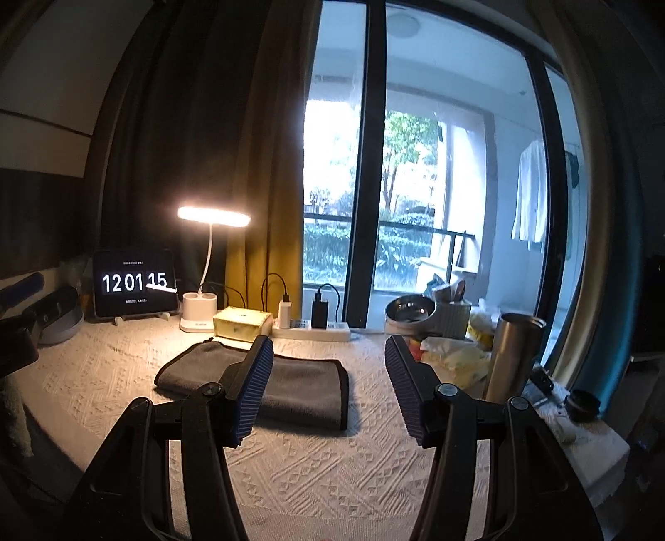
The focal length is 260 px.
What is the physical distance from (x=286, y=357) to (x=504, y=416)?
46.6 cm

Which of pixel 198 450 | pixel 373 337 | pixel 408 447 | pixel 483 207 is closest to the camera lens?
pixel 198 450

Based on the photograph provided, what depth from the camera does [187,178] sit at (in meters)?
0.574

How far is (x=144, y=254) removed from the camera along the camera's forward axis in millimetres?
567

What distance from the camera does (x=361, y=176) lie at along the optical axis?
2.350 ft

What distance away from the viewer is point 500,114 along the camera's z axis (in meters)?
1.438

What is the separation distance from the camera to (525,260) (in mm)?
1726

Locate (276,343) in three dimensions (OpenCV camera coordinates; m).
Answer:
(-0.118, 0.161, 0.553)

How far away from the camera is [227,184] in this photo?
628 millimetres

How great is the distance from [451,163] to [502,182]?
1.656 feet

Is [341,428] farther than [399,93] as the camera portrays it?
No

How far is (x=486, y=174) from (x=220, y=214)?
7.337 ft

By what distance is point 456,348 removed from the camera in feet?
1.363

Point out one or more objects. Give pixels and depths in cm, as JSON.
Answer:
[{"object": "power strip", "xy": [310, 332], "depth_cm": 59.4}, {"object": "steel tumbler", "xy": [513, 358], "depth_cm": 30.1}]

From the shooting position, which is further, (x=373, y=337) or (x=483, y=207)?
(x=483, y=207)

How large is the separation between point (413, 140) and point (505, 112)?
95.1cm

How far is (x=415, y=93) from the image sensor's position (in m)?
1.447

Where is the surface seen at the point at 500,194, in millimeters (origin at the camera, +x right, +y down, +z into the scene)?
(1509, -682, 1819)
